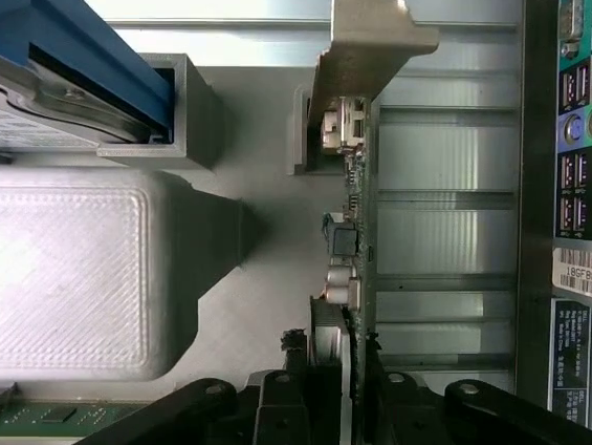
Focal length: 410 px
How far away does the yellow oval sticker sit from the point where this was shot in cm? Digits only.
Not in this picture.
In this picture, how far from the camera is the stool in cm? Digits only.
Stool not visible.
Please report the distance between the lens and the surface at 478,312. I need it in cm. Digits only.
19.7
is the camera less than 10 centimetres away from the white barcode sticker
(Y/N)
N.
Where along the depth axis is the surface at 441,360, counting from the camera in cm? Digits only.
19.9
